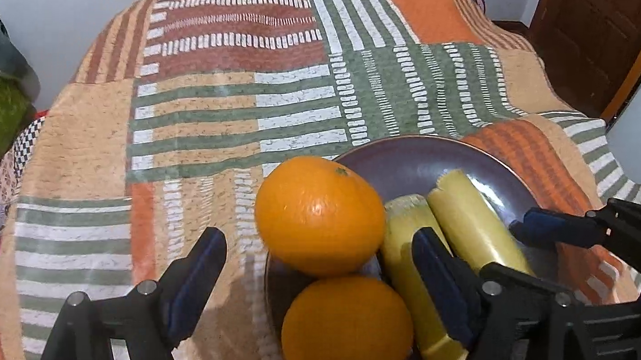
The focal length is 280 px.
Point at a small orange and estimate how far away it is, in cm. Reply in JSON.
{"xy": [320, 219], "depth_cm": 11.7}
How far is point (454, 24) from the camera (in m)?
0.301
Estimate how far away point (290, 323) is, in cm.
11.0
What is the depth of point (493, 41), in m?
0.314
